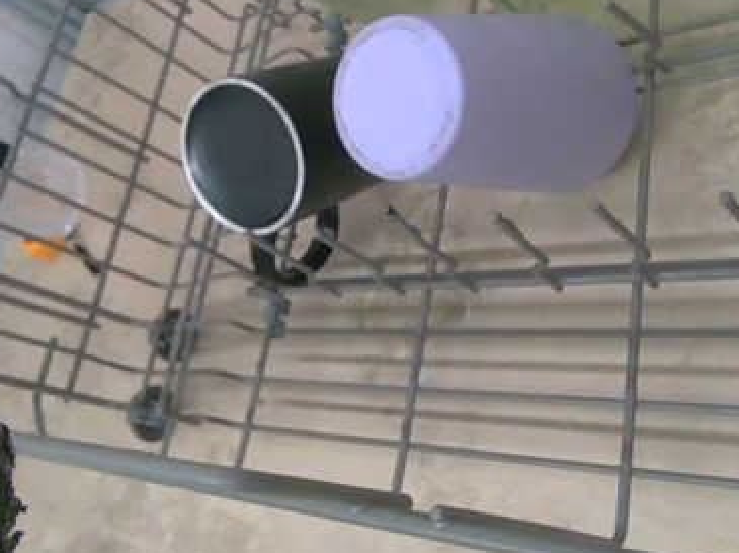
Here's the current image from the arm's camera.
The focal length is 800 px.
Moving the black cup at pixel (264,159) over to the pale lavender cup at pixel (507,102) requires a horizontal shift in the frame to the right.
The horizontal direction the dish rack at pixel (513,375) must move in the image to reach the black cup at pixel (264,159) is left.
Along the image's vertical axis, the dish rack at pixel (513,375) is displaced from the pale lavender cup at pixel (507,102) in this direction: down.
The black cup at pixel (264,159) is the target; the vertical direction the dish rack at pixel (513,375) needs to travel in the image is up.
